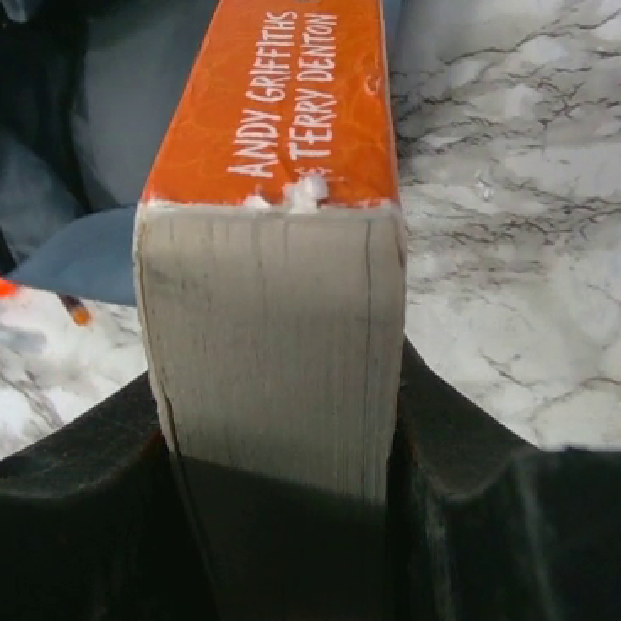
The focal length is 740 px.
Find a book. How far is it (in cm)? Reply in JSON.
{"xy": [269, 242], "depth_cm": 6.5}
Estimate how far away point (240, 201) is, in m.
0.07
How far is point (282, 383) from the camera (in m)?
0.07
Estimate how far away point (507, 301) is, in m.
0.35
